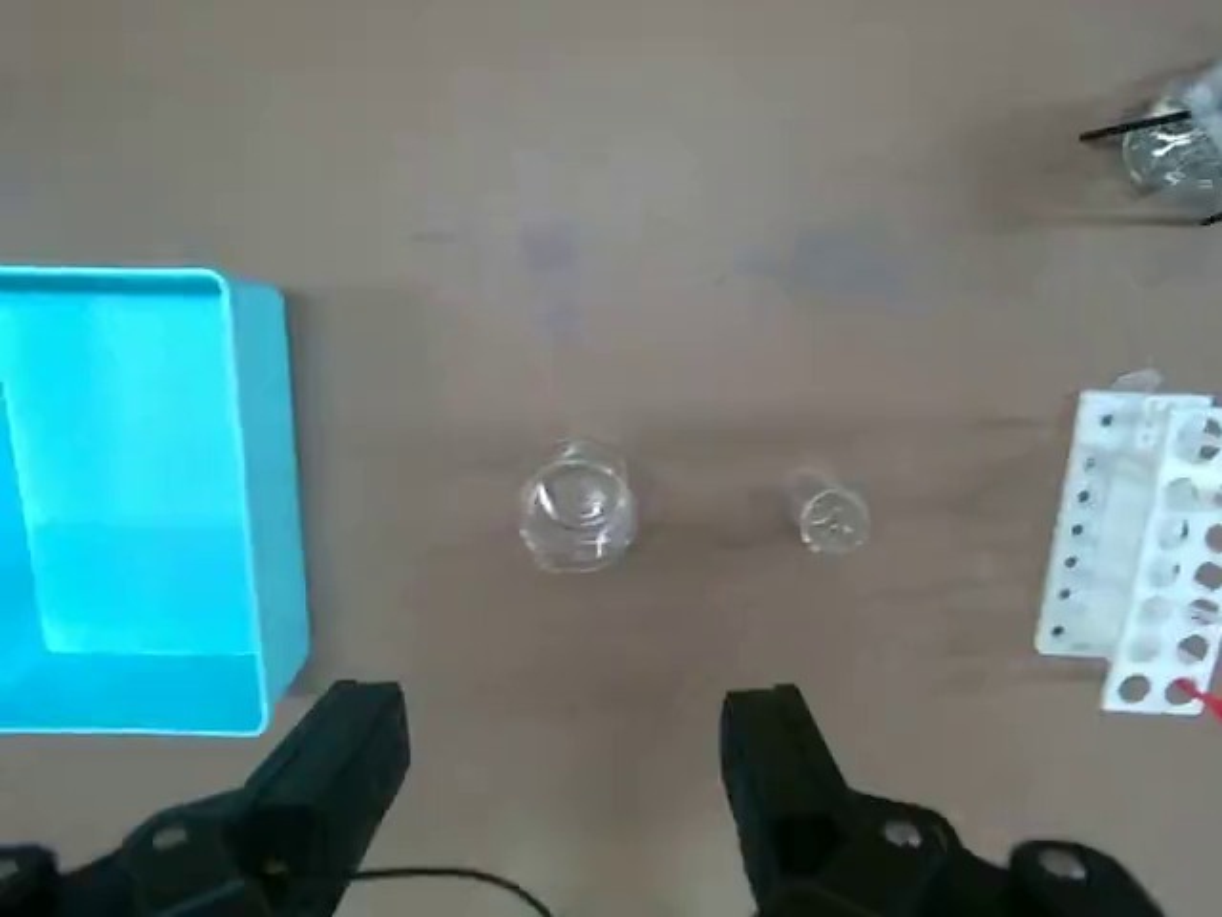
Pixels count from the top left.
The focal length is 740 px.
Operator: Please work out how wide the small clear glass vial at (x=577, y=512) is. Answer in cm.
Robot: around 8.9 centimeters
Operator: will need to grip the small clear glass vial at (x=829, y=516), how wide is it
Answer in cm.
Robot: around 5.3 centimeters
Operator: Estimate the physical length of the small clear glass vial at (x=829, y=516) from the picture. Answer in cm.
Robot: around 7.8 centimeters
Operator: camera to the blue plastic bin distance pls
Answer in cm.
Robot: around 60.3 centimeters
